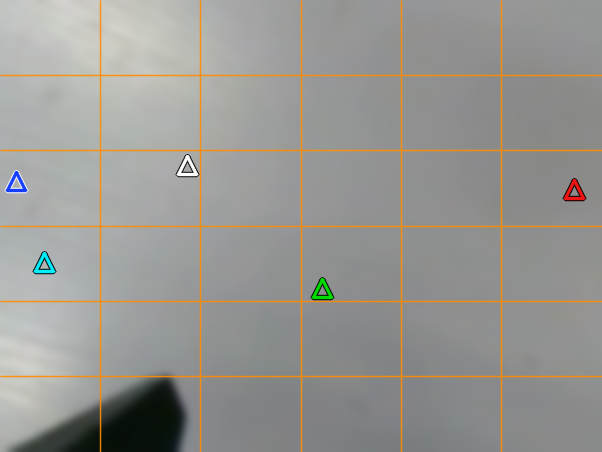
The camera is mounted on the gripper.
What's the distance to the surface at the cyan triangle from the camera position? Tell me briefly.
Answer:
About 338 millimeters.
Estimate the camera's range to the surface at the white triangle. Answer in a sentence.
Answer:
The camera is 341 millimeters from the surface at the white triangle.
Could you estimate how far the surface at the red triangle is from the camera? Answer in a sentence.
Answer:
The camera is 358 millimeters from the surface at the red triangle.
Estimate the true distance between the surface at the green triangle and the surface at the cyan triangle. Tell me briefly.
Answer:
Roughly 103 millimeters.
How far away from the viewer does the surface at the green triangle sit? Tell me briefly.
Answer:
Close to 350 millimeters.
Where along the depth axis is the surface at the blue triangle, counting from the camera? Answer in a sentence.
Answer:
It's about 335 millimeters away.
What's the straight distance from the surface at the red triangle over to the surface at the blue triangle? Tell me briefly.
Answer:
About 215 millimeters.
